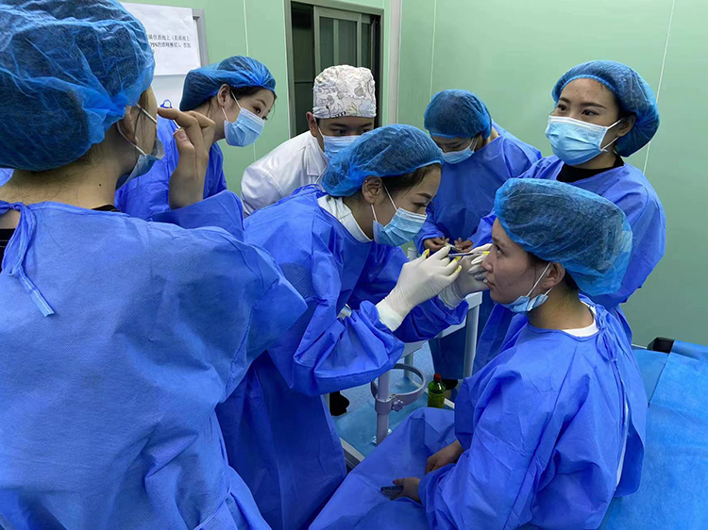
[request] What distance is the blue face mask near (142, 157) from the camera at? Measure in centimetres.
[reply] 74.2 cm
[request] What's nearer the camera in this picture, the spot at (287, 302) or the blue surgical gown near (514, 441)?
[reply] the spot at (287, 302)
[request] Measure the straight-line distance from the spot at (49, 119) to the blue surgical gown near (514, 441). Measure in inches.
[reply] 34.8 in
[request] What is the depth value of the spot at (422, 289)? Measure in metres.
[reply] 1.189 m
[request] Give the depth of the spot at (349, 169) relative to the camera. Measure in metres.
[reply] 1.190 m
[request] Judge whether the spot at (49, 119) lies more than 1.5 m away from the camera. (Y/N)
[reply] N
